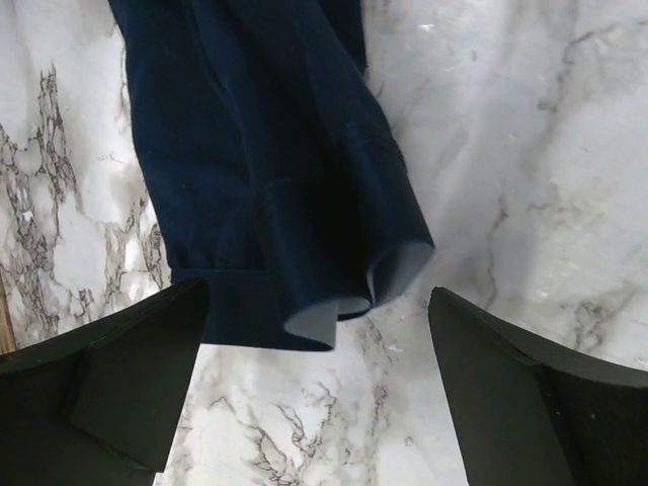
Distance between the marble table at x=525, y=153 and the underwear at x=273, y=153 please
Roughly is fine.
approx 9 centimetres

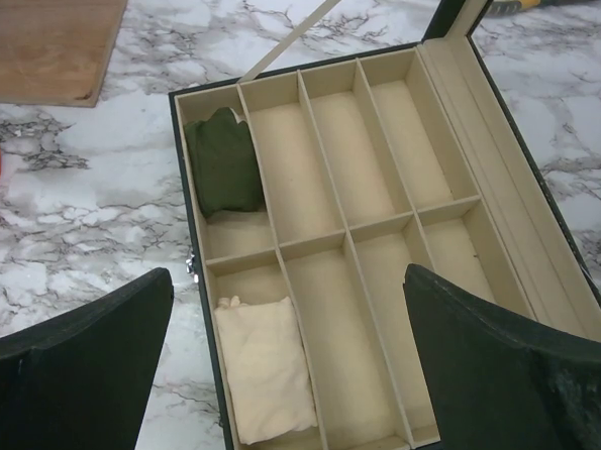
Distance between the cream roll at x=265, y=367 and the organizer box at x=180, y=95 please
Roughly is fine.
approx 25 centimetres

